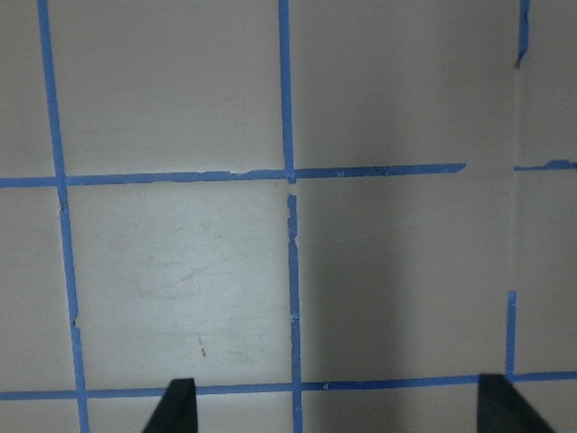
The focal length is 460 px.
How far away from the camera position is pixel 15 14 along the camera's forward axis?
0.467 metres

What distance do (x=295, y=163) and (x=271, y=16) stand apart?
5.92 inches

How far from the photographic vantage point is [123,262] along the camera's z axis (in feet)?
1.642

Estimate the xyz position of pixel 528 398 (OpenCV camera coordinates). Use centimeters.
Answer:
(27.7, 21.0, 52.1)

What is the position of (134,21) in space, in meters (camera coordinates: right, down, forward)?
(-0.155, -0.197, 0.468)

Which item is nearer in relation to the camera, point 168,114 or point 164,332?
point 168,114

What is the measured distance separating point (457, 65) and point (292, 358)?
36.0 centimetres

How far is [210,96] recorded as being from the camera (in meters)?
0.477

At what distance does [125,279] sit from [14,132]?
19.1 centimetres

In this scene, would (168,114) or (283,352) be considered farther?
(283,352)

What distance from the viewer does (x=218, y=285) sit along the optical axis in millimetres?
504

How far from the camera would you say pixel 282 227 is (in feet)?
1.625

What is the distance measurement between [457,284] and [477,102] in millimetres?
197

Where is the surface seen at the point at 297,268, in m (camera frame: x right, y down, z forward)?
(0.010, 0.056, 0.501)

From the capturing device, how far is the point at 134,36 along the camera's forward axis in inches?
18.50

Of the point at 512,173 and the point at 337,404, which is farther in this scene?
the point at 337,404

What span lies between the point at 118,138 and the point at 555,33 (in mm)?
465

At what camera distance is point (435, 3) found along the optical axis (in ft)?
1.526

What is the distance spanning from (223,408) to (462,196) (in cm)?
35.6

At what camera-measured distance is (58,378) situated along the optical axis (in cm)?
51.7

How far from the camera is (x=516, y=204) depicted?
49.2 centimetres
